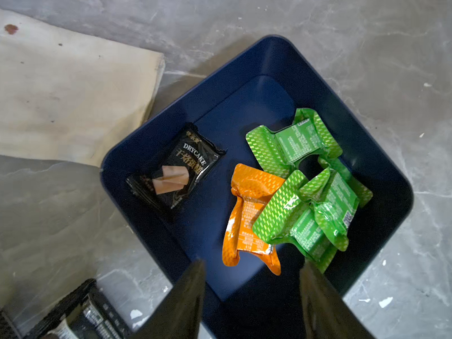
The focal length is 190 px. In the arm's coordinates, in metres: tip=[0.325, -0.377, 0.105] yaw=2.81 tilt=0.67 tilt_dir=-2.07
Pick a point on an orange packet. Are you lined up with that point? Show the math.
Orange packet: at (249, 205)
Going straight down, the gripper lands at: (238, 241)
Offset right in the image ≈ 0.010 m
Offset up in the image ≈ 0.029 m
Image right, in the arm's axes = (cos(yaw), sin(yaw)) = (cos(2.81), sin(2.81)) = (-0.946, 0.326)
Image up, in the arm's axes = (-sin(yaw), cos(yaw)) = (-0.326, -0.946)
Move = offset right * image right + offset up * image up = 0.010 * (-0.946, 0.326) + 0.029 * (-0.326, -0.946) = (-0.019, -0.024) m
Goal = tip + move = (0.325, -0.377) + (-0.019, -0.024) = (0.306, -0.401) m
Distance to move = sqrt((-0.019)^2 + (-0.024)^2) = 0.031 m
Lined up (within 0.02 m)? 0.031 >= 0.02, so no
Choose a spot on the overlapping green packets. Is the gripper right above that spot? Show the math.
Overlapping green packets: at (299, 143)
Going straight down, the gripper lands at: (238, 241)
Offset right in the image ≈ 0.061 m
Offset up in the image ≈ 0.086 m
Image right, in the arm's axes = (cos(yaw), sin(yaw)) = (cos(2.81), sin(2.81)) = (-0.946, 0.326)
Image up, in the arm's axes = (-sin(yaw), cos(yaw)) = (-0.326, -0.946)
Move = offset right * image right + offset up * image up = 0.061 * (-0.946, 0.326) + 0.086 * (-0.326, -0.946) = (-0.086, -0.061) m
Goal = tip + move = (0.325, -0.377) + (-0.086, -0.061) = (0.239, -0.438) m
Distance to move = sqrt((-0.086)^2 + (-0.061)^2) = 0.105 m
Lined up (within 0.02 m)? 0.105 >= 0.02, so no
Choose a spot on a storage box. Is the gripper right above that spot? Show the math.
Storage box: at (270, 55)
Going straight down, the gripper lands at: (238, 241)
Offset right in the image ≈ 0.029 m
Offset up in the image ≈ 0.167 m
Image right, in the arm's axes = (cos(yaw), sin(yaw)) = (cos(2.81), sin(2.81)) = (-0.946, 0.326)
Image up, in the arm's axes = (-sin(yaw), cos(yaw)) = (-0.326, -0.946)
Move = offset right * image right + offset up * image up = 0.029 * (-0.946, 0.326) + 0.167 * (-0.326, -0.946) = (-0.082, -0.149) m
Goal = tip + move = (0.325, -0.377) + (-0.082, -0.149) = (0.243, -0.526) m
Distance to move = sqrt((-0.082)^2 + (-0.149)^2) = 0.170 m
Lined up (within 0.02 m)? 0.170 >= 0.02, so no
